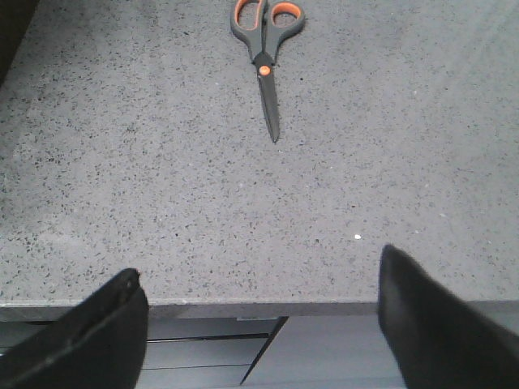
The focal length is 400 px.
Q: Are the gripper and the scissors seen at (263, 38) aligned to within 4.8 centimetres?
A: no
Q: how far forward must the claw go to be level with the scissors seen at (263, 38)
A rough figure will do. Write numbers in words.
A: thirty-three centimetres
